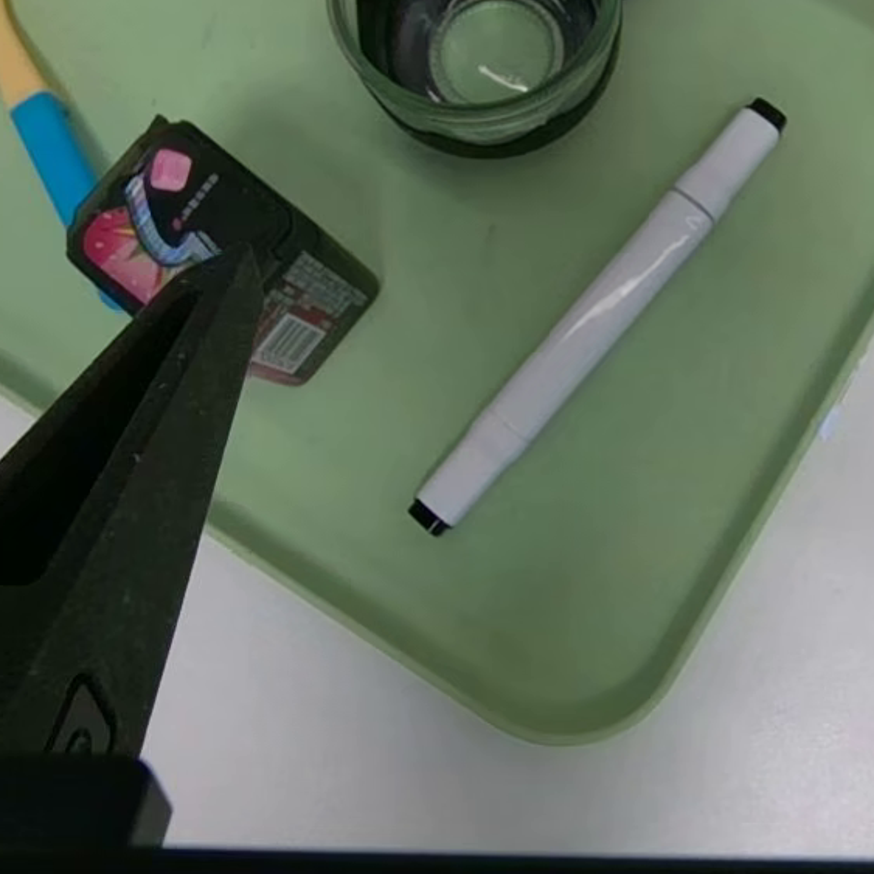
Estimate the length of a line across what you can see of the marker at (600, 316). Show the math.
True span ≈ 15.4 cm
Edge pixels: (424, 525), (778, 107)
Span in the image = √((778 − 424)² + (525 − 107)²) = 548 px
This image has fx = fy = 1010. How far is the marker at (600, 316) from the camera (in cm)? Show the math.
Distance = focal length × true span / span in the image = 1010 × 15.4 / 548 = 28.4 cm
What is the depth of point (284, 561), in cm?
28.8
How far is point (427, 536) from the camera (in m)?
0.29
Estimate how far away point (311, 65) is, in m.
0.31
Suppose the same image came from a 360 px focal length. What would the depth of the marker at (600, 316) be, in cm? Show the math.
Distance = focal length × true span / span in the image = 360 × 15.4 / 548 = 10.1 cm
